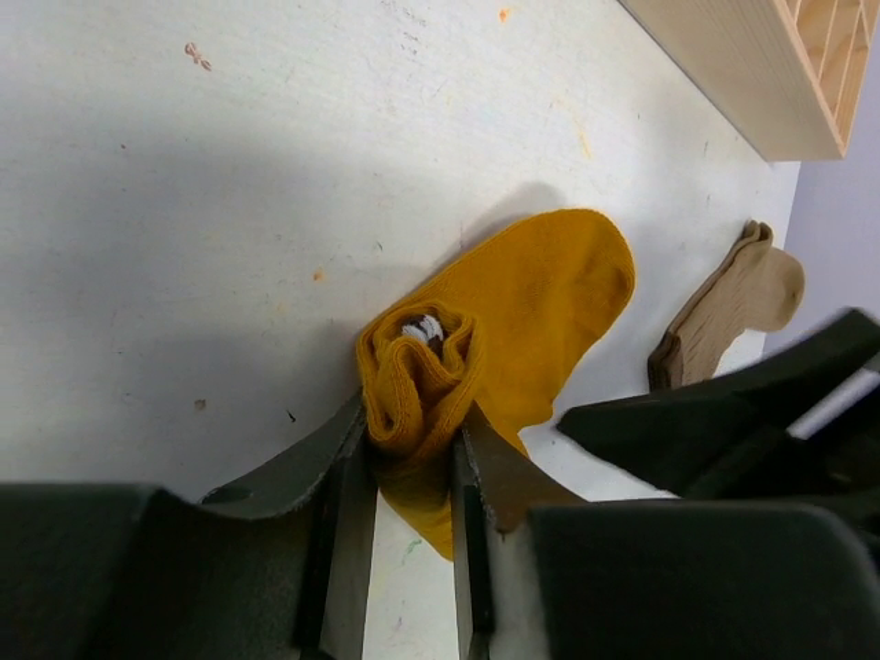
Query: Report the vector from the camera to the sock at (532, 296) as three numbers in mm, with axes x right, y down, z forward.
Result: [33, -13, 190]
